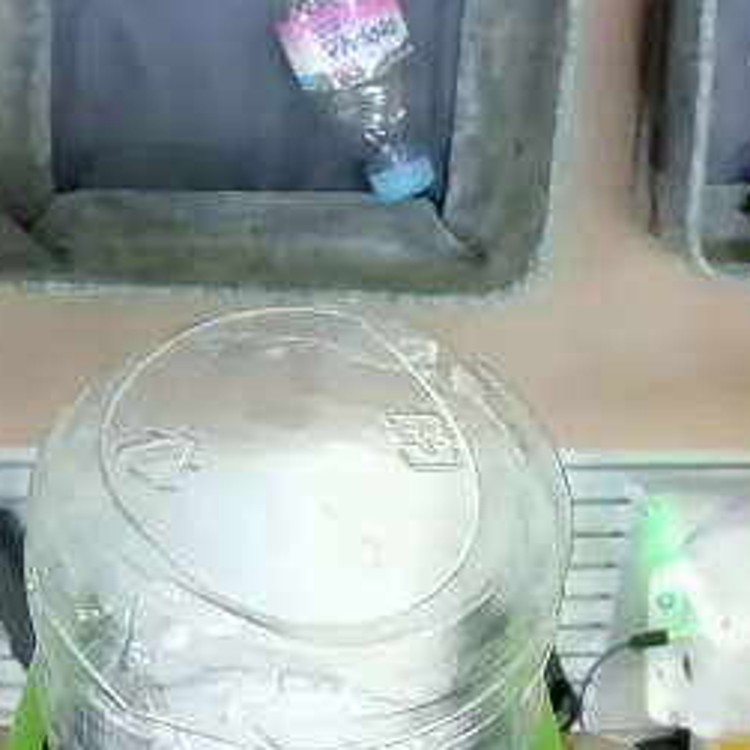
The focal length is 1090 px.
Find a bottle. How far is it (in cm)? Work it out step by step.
Pixel: (342, 31)
Opposite edges: (286, 50), (401, 17)
Apparent size = √((401 - 286)² + (50 - 17)²) = 120 px
Real size ≈ 5.6 cm
Distance = focal length · real size / apparent size = 1090 · 5.6 / 120 = 50.9 cm
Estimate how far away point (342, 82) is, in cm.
48.9
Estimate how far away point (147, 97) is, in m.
0.537
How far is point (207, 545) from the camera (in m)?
0.098
